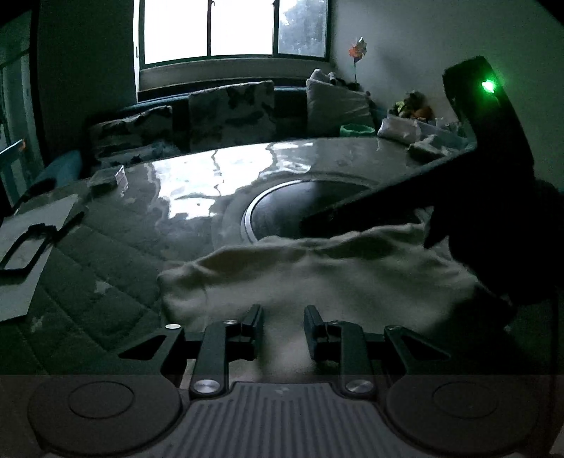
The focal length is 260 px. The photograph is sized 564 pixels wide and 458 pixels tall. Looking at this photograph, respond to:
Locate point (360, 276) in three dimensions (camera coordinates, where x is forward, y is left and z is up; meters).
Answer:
(0.207, -0.063, -0.023)

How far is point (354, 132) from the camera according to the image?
63.22 inches

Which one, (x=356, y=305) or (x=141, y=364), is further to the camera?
(x=356, y=305)

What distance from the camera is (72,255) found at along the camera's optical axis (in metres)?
0.24

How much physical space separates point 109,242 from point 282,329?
0.23m

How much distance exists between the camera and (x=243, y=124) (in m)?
1.59

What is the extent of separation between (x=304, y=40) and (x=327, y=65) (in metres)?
0.39

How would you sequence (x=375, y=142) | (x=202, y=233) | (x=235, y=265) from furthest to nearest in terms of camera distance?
(x=375, y=142) → (x=202, y=233) → (x=235, y=265)

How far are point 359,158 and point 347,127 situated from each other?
144.5 centimetres

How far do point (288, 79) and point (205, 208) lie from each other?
231.4cm

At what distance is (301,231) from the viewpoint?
0.940 feet

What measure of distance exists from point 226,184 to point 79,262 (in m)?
0.24

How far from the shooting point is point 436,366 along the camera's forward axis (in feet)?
0.20

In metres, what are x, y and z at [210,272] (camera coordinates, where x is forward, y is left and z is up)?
(0.200, 0.058, -0.019)

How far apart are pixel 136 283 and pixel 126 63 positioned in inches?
74.55

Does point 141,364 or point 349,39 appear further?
point 349,39

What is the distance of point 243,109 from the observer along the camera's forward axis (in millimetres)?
1566

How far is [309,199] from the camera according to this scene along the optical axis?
0.35 metres

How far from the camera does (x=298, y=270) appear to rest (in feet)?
0.69

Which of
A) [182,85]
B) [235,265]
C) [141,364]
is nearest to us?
[141,364]

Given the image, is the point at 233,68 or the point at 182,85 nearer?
the point at 182,85

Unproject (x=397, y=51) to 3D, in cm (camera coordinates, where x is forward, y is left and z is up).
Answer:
(160.1, -97.1, 168.4)

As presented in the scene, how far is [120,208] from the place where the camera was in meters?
0.32
